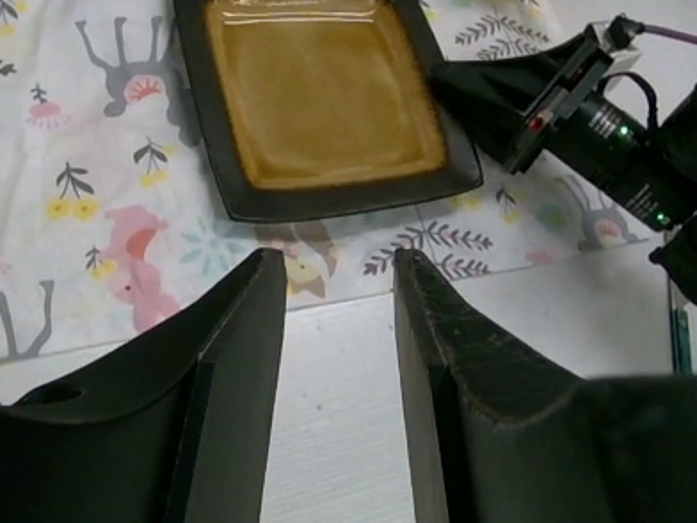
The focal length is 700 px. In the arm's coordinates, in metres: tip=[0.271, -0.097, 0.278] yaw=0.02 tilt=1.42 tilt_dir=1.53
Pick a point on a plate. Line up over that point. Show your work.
Plate: pixel (308, 59)
Going straight down, the gripper lands at: (147, 446)
Error right in the image: about 0.075 m
Error up in the image: about 0.276 m
Image right, in the arm's axes = (cos(yaw), sin(yaw)) = (cos(0.02), sin(0.02)) = (1.000, 0.020)
Image up, in the arm's axes = (-sin(yaw), cos(yaw)) = (-0.020, 1.000)
Move = error right * image right + error up * image up = 0.075 * (1.000, 0.020) + 0.276 * (-0.020, 1.000) = (0.069, 0.278) m
Goal = tip + move = (0.271, -0.097) + (0.069, 0.278) = (0.340, 0.181) m
Length of the move = sqrt(0.069^2 + 0.278^2) = 0.286 m
Already lined up (within 0.02 m)? 0.286 >= 0.02, so no
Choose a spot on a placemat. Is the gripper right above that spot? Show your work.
Placemat: pixel (50, 214)
Going straight down, the gripper lands at: (147, 446)
Error right in the image: about -0.073 m
Error up in the image: about 0.119 m
Image right, in the arm's axes = (cos(yaw), sin(yaw)) = (cos(0.02), sin(0.02)) = (1.000, 0.020)
Image up, in the arm's axes = (-sin(yaw), cos(yaw)) = (-0.020, 1.000)
Move = error right * image right + error up * image up = -0.073 * (1.000, 0.020) + 0.119 * (-0.020, 1.000) = (-0.075, 0.118) m
Goal = tip + move = (0.271, -0.097) + (-0.075, 0.118) = (0.196, 0.021) m
Length of the move = sqrt((-0.075)^2 + 0.118^2) = 0.140 m
Lined up (within 0.02 m)? 0.140 >= 0.02, so no
